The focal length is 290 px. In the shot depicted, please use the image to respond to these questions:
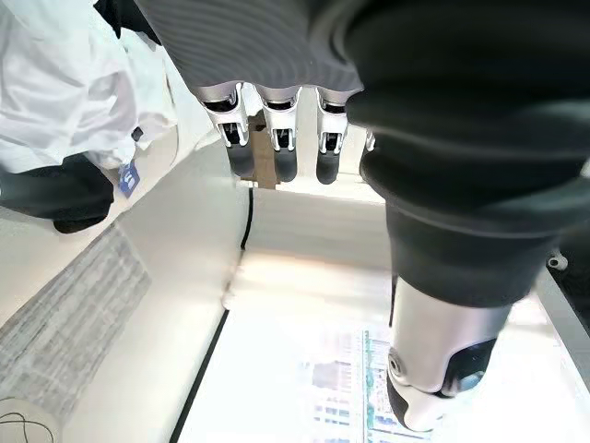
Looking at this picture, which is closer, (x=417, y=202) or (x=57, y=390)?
(x=417, y=202)

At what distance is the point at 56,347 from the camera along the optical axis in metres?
0.865

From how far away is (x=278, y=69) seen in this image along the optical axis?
70 millimetres

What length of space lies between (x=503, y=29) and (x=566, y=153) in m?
0.031

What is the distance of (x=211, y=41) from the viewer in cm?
6.3

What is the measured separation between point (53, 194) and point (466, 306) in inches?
15.89

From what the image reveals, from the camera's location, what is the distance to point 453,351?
0.146 meters

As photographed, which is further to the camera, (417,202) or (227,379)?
(227,379)

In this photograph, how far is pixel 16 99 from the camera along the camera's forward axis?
256 millimetres

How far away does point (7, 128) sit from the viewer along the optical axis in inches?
10.50

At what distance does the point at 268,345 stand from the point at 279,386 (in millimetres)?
300

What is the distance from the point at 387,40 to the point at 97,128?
418 millimetres

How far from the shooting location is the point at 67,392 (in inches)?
36.46

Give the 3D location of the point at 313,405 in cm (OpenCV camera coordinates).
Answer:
(8.3, 109.6, 188.4)

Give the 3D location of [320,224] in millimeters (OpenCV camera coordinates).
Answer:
(172, -126, 2567)

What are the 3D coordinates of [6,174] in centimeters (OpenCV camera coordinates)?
(-28.5, -6.2, 27.5)

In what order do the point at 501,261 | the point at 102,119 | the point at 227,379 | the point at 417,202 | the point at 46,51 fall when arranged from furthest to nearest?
the point at 227,379 > the point at 102,119 > the point at 46,51 > the point at 501,261 > the point at 417,202

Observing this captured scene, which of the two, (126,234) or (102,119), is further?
(126,234)

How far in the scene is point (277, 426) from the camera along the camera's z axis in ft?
5.887

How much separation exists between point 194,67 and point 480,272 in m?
0.106

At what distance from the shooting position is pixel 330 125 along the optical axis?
0.153m

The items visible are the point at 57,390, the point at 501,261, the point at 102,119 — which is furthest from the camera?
the point at 57,390

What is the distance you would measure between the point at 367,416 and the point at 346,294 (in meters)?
0.848
